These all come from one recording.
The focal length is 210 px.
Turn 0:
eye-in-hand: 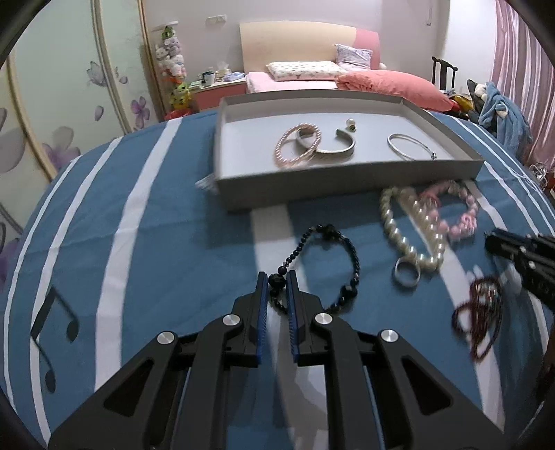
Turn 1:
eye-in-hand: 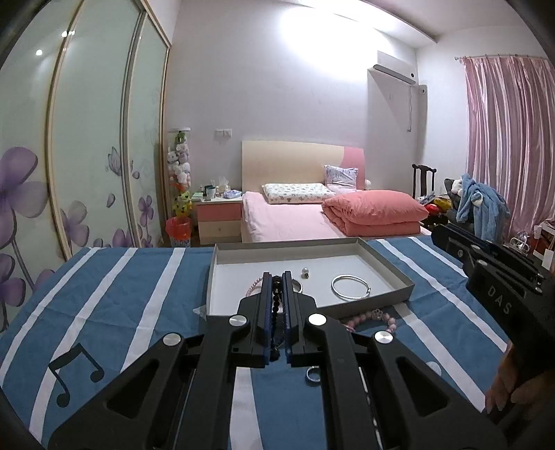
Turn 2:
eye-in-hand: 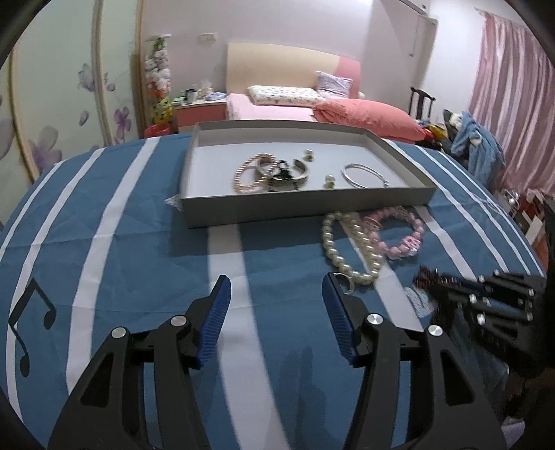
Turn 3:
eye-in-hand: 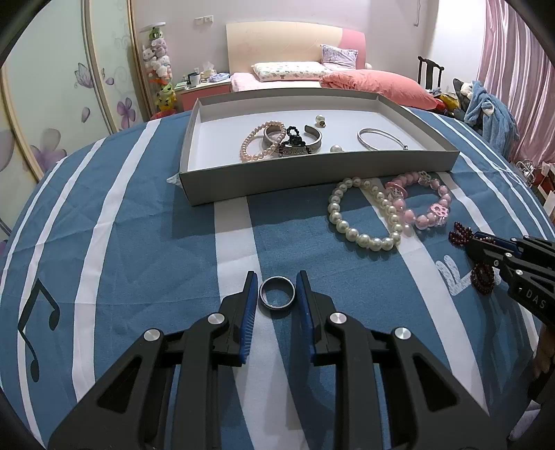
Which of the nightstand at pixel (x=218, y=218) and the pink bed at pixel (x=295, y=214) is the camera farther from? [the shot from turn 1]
the nightstand
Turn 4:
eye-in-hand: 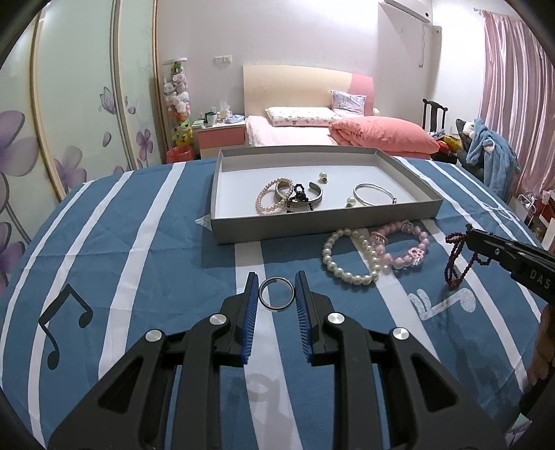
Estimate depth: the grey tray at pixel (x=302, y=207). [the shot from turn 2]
0.203 meters
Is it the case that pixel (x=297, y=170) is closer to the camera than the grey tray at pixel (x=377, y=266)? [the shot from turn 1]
no
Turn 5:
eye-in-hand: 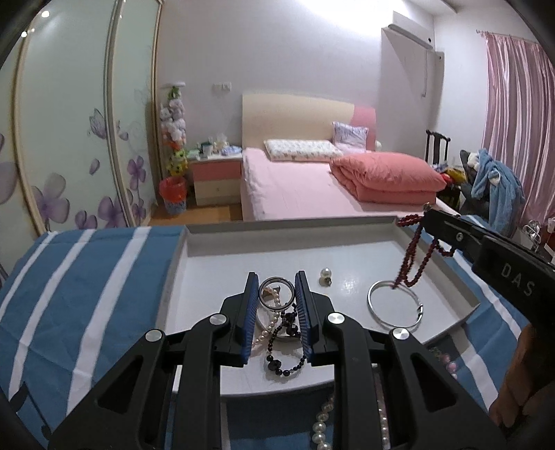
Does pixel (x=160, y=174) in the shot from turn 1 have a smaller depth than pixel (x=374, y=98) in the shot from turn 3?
no
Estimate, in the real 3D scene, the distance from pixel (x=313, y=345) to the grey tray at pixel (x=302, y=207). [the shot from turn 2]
0.124 meters
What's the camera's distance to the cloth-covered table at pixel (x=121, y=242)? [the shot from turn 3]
0.146 meters
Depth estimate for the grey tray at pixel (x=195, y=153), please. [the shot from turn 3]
0.216 meters
